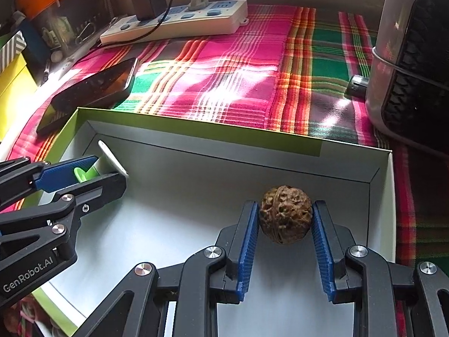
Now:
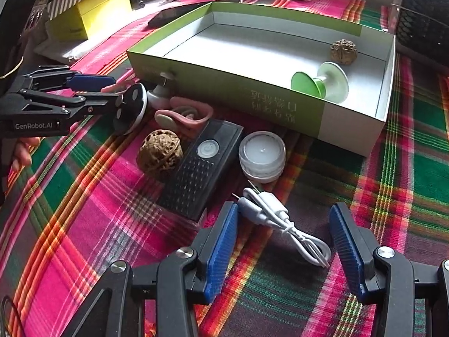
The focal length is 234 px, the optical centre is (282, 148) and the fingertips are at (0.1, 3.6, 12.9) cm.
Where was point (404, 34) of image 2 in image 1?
[399, 115]
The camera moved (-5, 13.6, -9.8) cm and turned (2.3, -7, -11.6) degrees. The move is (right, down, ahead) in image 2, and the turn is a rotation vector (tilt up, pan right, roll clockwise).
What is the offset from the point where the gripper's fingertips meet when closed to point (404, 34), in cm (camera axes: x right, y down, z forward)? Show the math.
In image 1: (399, 115)
Lens distortion: too large to triangulate
Depth by eye ≈ 22.6 cm
Right of the camera ≈ 14.4 cm
Down from the camera ≈ -13.6 cm
From the fingertips = (right, down, depth) - fingertips = (14.4, -13.6, 22.6) - (0.1, 3.6, 12.9) = (14.3, -17.2, 9.7) cm
Between the fingers? no
